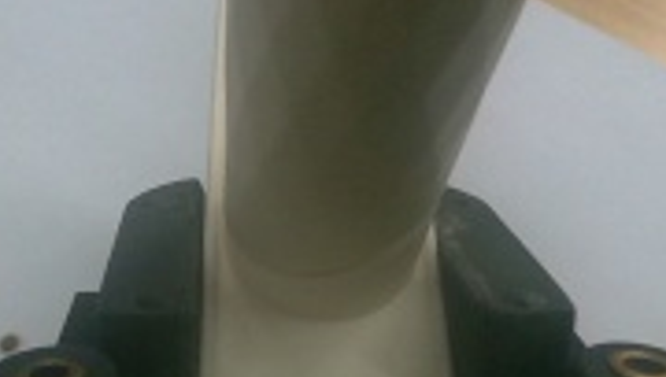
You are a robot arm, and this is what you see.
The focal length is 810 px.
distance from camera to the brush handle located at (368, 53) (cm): 6.6
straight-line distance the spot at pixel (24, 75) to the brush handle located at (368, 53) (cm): 20.2
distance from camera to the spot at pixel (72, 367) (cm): 7.2
